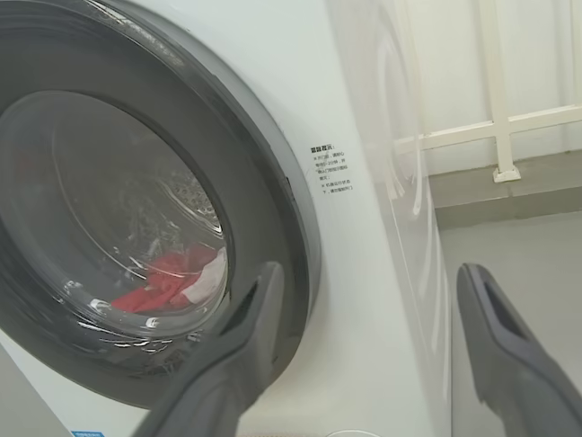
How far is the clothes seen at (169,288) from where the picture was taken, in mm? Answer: about 592 millimeters
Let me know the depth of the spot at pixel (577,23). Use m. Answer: about 0.923 meters
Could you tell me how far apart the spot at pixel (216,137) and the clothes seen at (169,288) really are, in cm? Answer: about 29.5 centimeters
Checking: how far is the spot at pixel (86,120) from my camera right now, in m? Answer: about 0.490 meters
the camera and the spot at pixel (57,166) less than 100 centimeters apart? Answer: yes
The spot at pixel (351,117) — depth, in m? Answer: about 0.357 meters
